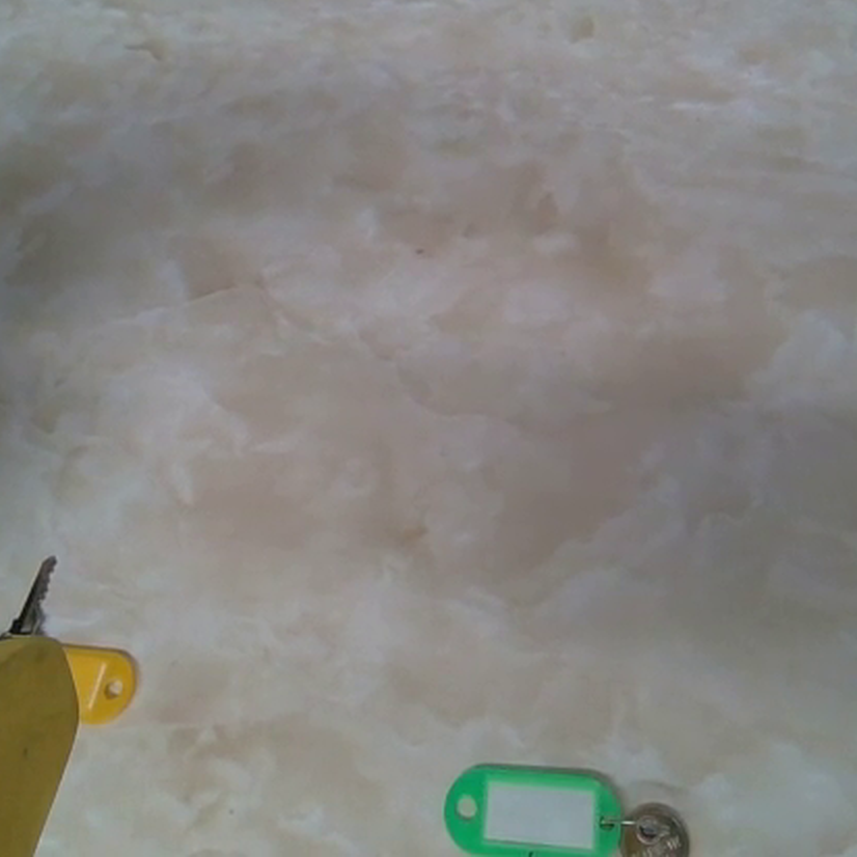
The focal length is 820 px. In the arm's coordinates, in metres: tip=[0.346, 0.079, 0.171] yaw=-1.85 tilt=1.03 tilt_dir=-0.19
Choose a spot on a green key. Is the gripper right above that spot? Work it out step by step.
Green key: pixel (530, 812)
Going straight down, the gripper lands at: (554, 802)
Offset right in the picture ≈ -0.007 m
Offset up in the picture ≈ -0.002 m
Picture right, in the arm's axes = (cos(yaw), sin(yaw)) = (cos(-1.85), sin(-1.85)) = (-0.276, -0.961)
Picture up, in the arm's axes = (-sin(yaw), cos(yaw)) = (0.961, -0.276)
Move = offset right * picture right + offset up * picture up = -0.007 * (-0.276, -0.961) + (-0.002) * (0.961, -0.276) = (0.000, 0.007) m
Goal = tip + move = (0.346, 0.079) + (0.000, 0.007) = (0.346, 0.086) m
Distance to move = sqrt(0.000^2 + 0.007^2) = 0.007 m
Lined up (within 0.02 m)? 0.007 < 0.02, so yes
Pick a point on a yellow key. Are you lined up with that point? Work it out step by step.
Yellow key: pixel (98, 681)
Going straight down, the gripper lands at: (554, 802)
Offset right in the picture ≈ -0.143 m
Offset up in the picture ≈ 0.036 m
Picture right, in the arm's axes = (cos(yaw), sin(yaw)) = (cos(-1.85), sin(-1.85)) = (-0.276, -0.961)
Picture up, in the arm's axes = (-sin(yaw), cos(yaw)) = (0.961, -0.276)
Move = offset right * picture right + offset up * picture up = -0.143 * (-0.276, -0.961) + 0.036 * (0.961, -0.276) = (0.074, 0.127) m
Goal = tip + move = (0.346, 0.079) + (0.074, 0.127) = (0.420, 0.206) m
Distance to move = sqrt(0.074^2 + 0.127^2) = 0.147 m
Lined up (within 0.02 m)? 0.147 >= 0.02, so no
